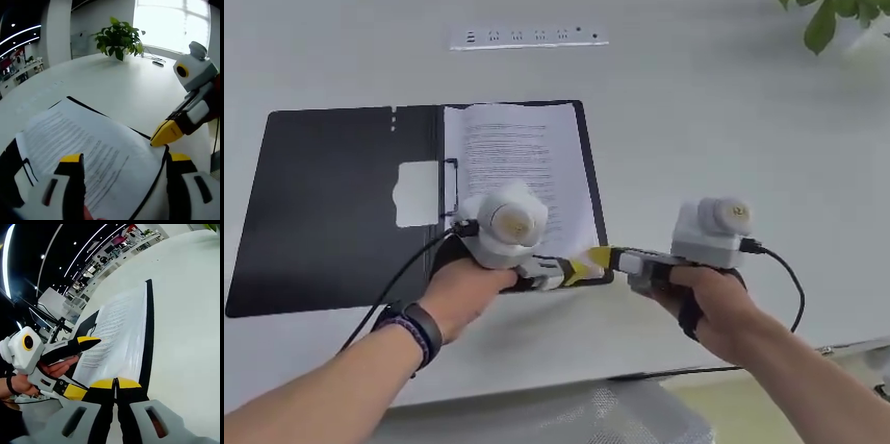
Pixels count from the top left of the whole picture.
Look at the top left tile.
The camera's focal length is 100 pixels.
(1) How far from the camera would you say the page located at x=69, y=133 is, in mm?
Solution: 180 millimetres.
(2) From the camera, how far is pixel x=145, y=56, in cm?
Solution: 104.8 centimetres.
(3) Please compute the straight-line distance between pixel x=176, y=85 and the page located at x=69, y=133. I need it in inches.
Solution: 18.0 inches.
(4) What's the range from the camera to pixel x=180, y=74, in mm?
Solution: 131 millimetres.
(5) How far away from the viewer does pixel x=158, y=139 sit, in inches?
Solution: 4.8 inches.
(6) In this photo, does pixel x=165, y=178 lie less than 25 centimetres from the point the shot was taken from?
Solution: Yes.
